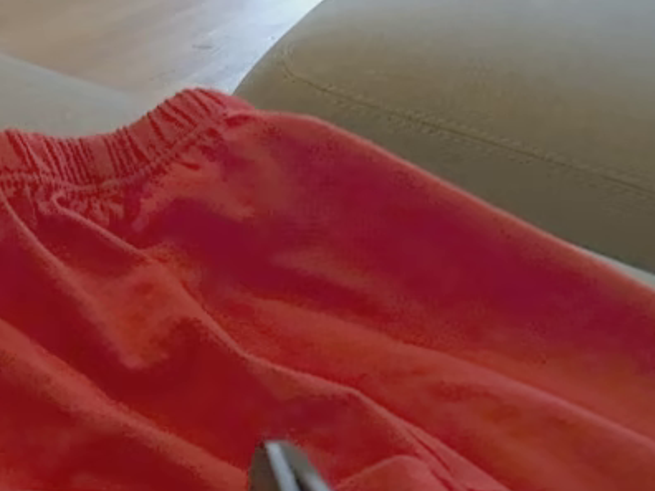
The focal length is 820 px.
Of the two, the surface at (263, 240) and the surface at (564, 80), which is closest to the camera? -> The surface at (263, 240) is closer.
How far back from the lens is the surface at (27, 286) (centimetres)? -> I'd say 19.6 centimeters.
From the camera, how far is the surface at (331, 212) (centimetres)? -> It's roughly 24.3 centimeters from the lens.
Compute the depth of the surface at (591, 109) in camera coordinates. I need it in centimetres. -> I'd estimate 56.7 centimeters.
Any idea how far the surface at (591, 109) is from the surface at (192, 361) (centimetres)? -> approx 42.8 centimeters
